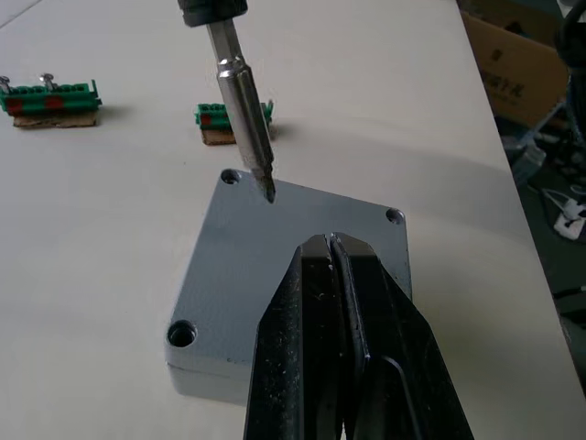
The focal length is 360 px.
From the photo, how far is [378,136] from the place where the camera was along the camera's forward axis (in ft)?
0.922

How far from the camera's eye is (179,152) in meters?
0.222

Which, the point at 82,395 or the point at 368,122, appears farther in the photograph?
the point at 368,122

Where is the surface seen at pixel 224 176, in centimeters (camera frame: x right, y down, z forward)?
(-2.9, -1.7, 14.8)

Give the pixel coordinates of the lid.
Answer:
(274, 267)

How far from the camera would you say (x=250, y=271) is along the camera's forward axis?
115 millimetres

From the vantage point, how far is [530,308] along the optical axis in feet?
0.708

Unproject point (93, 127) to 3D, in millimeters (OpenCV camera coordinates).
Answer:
(-122, -55, 217)

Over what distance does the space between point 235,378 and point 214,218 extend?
0.055 m

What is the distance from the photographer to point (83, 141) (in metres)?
0.209

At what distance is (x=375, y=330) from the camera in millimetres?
61

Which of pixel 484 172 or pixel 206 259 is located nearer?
pixel 206 259

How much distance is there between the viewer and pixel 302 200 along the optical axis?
0.139 metres

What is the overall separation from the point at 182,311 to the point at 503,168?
0.958ft

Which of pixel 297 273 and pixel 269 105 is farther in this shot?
pixel 269 105

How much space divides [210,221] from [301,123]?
0.516 ft

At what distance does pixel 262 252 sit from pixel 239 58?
0.061 meters

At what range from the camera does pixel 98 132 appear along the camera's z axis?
0.216 meters
